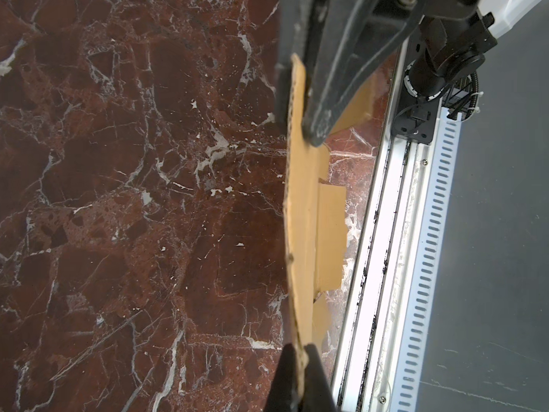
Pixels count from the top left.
[request] What is the distance between the camera and the surface at column 75, row 75?
[reply] 452 mm
[request] Is it the case that the surface at column 411, row 372 lies farther from the camera than the surface at column 239, row 53?
[reply] No
[request] Tell me the distance from the viewpoint to the surface at column 43, row 395.
[reply] 386 mm
[request] please estimate depth for the surface at column 217, row 344
[reply] 387 mm
[request] I'm trying to figure out how much farther back the surface at column 251, row 60 is than the surface at column 169, row 389. Any idea?
[reply] 69 mm
[request] Between the surface at column 239, row 53 and the surface at column 169, row 389, what's the distance?
[reply] 495 mm
